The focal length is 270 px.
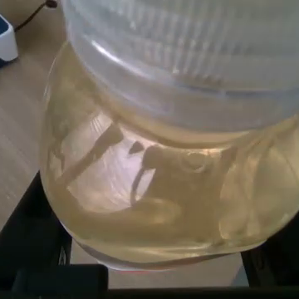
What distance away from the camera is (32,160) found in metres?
0.392

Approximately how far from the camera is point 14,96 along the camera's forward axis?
0.423 m

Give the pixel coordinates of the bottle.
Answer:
(181, 159)

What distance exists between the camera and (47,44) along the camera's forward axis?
49.1 centimetres

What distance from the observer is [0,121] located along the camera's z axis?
0.398 metres

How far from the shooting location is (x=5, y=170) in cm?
37.2

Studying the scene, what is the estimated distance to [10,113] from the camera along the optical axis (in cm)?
40.9

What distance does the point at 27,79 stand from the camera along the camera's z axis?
1.460ft

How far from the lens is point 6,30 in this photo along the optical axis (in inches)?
15.33
